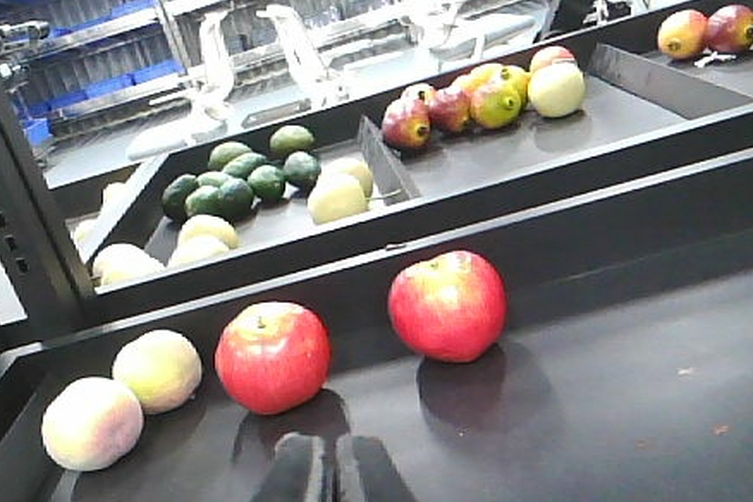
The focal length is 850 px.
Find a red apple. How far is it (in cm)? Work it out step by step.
Location: (272, 360)
Opposite edges: (222, 381), (325, 329)
Apparent span = √((325 - 222)² + (381 - 329)²) = 115 px
Physical span ≈ 9.7 cm
Depth = focal length · physical span / apparent span = 850 · 9.7 / 115 = 71.7 cm
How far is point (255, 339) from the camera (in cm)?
70.3
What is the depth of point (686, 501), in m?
0.49
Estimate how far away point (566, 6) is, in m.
2.38
